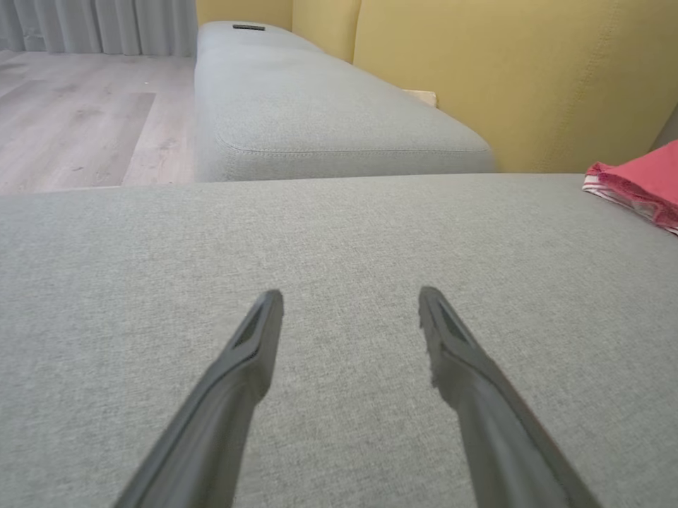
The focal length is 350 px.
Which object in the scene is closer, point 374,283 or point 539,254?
point 374,283

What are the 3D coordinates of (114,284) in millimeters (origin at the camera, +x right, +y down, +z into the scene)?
(-128, 18, 197)

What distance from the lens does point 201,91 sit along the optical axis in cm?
87.4

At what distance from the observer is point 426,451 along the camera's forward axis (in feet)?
0.453

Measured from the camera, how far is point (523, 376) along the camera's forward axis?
17.1cm

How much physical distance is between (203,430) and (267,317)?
0.111 feet

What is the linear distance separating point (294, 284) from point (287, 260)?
24 mm

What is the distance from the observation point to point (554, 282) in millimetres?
236

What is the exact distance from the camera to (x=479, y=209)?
0.324 meters

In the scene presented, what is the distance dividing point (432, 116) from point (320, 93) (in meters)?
0.243

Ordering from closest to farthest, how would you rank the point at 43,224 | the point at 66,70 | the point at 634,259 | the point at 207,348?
1. the point at 207,348
2. the point at 43,224
3. the point at 634,259
4. the point at 66,70

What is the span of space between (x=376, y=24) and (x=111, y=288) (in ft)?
4.598

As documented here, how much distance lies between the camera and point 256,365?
0.078m

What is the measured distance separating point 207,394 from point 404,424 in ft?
0.349

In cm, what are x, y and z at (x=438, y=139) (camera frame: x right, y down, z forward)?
(18.7, -21.5, 64.7)

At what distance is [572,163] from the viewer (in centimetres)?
66.0

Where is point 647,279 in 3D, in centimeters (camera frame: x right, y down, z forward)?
(24.1, 1.9, 25.5)

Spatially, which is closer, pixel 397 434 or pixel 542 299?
pixel 397 434

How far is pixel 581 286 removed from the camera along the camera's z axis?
0.773 feet

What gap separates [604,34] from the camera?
0.545 meters

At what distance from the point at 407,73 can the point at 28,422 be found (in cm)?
118.3

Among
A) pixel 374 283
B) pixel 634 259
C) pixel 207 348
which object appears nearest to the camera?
pixel 207 348

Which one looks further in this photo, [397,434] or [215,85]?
[215,85]
